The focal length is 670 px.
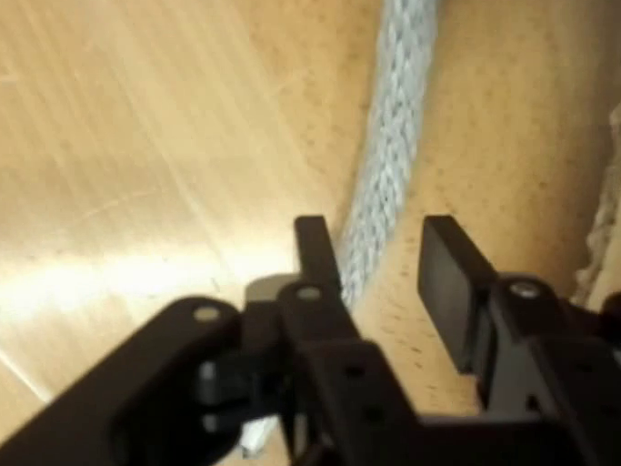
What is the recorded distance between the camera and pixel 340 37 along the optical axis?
226 millimetres

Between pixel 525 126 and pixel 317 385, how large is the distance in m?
0.18

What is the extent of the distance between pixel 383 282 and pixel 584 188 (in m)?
0.08

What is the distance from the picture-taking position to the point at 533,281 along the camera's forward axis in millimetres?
132

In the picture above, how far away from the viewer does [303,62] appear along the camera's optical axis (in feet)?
0.75

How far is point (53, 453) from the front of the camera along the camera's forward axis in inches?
3.30

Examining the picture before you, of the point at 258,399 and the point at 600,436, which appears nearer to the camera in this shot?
the point at 600,436

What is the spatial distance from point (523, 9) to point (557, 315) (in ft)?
0.46

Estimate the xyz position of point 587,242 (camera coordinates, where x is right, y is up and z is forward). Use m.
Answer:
(0.109, -0.004, 0.268)

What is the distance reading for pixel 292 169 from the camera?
0.24 metres

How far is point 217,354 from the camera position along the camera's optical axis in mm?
112

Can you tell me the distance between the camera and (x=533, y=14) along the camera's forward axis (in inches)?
8.97

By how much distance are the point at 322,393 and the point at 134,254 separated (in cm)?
17.9

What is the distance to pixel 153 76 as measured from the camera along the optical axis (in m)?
0.23

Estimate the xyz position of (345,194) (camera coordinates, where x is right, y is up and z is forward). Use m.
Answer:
(0.013, 0.014, 0.251)

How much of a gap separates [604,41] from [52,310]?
22.8 cm

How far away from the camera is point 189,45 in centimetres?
22.4

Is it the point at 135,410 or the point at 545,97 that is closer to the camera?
the point at 135,410

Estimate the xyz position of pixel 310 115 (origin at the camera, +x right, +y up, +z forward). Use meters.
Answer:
(0.000, 0.042, 0.237)

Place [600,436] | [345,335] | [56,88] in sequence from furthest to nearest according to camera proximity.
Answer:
[56,88], [345,335], [600,436]

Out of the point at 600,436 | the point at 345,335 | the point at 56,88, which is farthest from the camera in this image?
the point at 56,88

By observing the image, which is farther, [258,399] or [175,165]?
[175,165]

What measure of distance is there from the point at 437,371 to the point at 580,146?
0.11 metres
